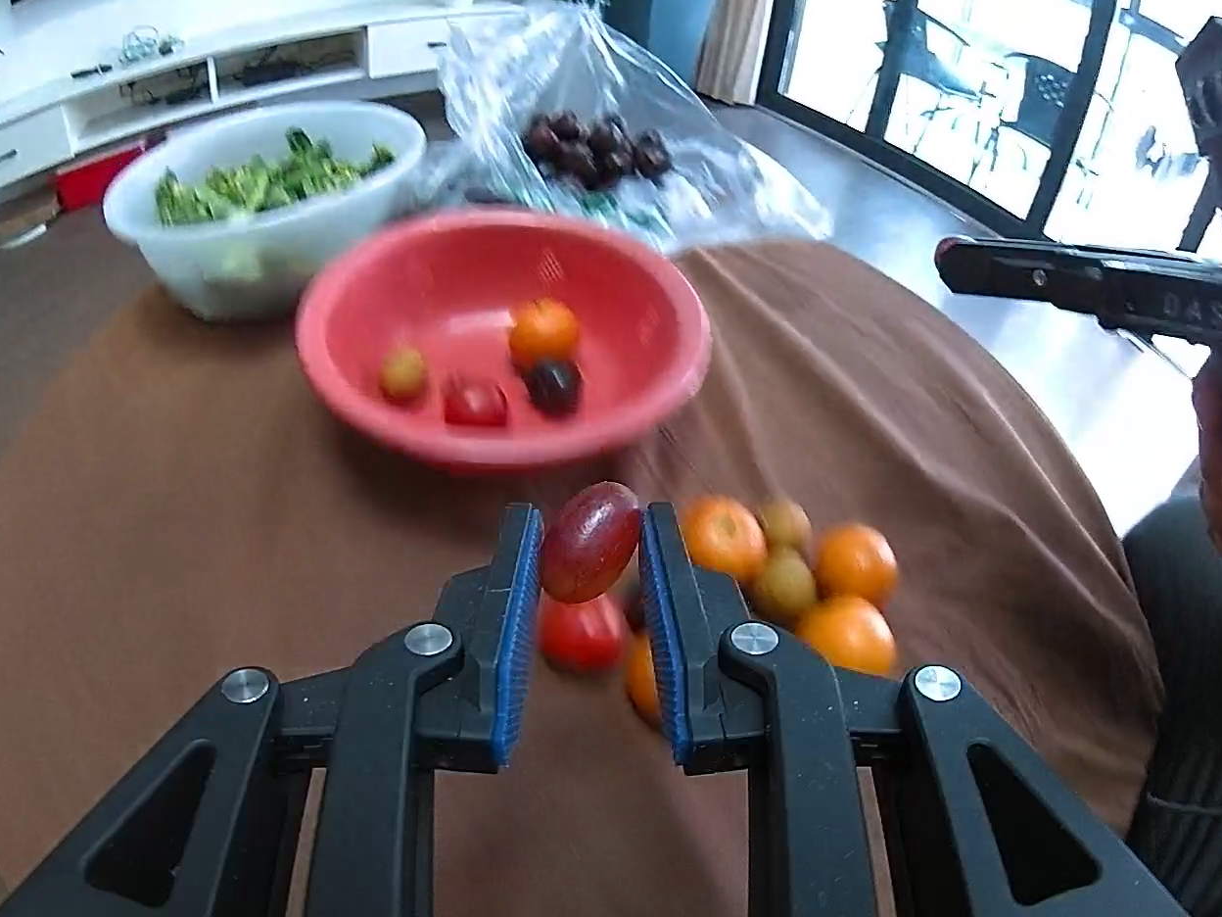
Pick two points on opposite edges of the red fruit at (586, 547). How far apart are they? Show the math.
Actual span ≈ 2.5 cm
Opposite edges: (553, 598), (626, 488)
Apparent span = √((626 - 553)² + (598 - 488)²) = 132 px
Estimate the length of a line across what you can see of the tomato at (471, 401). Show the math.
Actual span ≈ 3.1 cm
Opposite edges: (444, 401), (506, 401)
Apparent span = 506 - 444 = 62 px
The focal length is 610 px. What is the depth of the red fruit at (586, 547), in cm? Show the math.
Depth = focal length · actual span / apparent span = 610 · 2.5 / 132 = 11.6 cm
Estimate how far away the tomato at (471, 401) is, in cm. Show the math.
Depth = focal length · actual span / apparent span = 610 · 3.1 / 62 = 30.5 cm
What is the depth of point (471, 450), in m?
0.225
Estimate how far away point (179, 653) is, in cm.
19.1
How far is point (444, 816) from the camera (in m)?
0.167
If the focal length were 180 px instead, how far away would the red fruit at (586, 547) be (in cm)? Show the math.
Depth = focal length · actual span / apparent span = 180 · 2.5 / 132 = 3.4 cm
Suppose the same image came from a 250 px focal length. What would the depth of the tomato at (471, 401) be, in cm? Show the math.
Depth = focal length · actual span / apparent span = 250 · 3.1 / 62 = 12.5 cm
